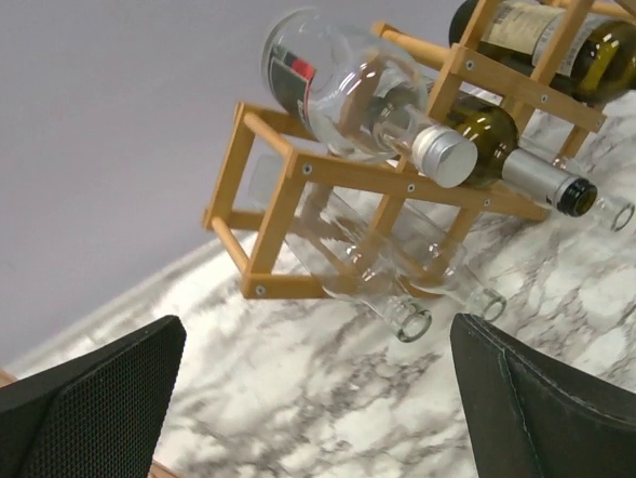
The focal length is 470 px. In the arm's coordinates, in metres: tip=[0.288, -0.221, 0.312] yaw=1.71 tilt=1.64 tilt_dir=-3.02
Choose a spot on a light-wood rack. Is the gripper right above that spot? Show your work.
Light-wood rack: at (463, 67)
Spot straight below the gripper: below the image
Offset right in the image ≈ 0.093 m
Offset up in the image ≈ 0.266 m
Image right, in the arm's axes = (cos(yaw), sin(yaw)) = (cos(1.71), sin(1.71)) = (-0.139, 0.990)
Image up, in the arm's axes = (-sin(yaw), cos(yaw)) = (-0.990, -0.139)
Move = offset right · image right + offset up · image up = 0.093 · (-0.139, 0.990) + 0.266 · (-0.990, -0.139) = (-0.276, 0.055) m
Target = tip + move = (0.288, -0.221) + (-0.276, 0.055) = (0.012, -0.166) m
Length of the move = √((-0.276)² + 0.055²) = 0.281 m
Lined up (within 0.02 m)? 0.281 ≥ 0.02, so no
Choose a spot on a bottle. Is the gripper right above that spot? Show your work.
Bottle: at (333, 65)
Spot straight below the gripper: below the image
Offset right in the image ≈ -0.003 m
Offset up in the image ≈ 0.260 m
Image right, in the arm's axes = (cos(yaw), sin(yaw)) = (cos(1.71), sin(1.71)) = (-0.139, 0.990)
Image up, in the arm's axes = (-sin(yaw), cos(yaw)) = (-0.990, -0.139)
Move = offset right · image right + offset up · image up = -0.003 · (-0.139, 0.990) + 0.260 · (-0.990, -0.139) = (-0.257, -0.039) m
Target = tip + move = (0.288, -0.221) + (-0.257, -0.039) = (0.031, -0.260) m
Length of the move = √((-0.257)² + (-0.039)²) = 0.260 m
Lined up (within 0.02 m)? 0.260 ≥ 0.02, so no
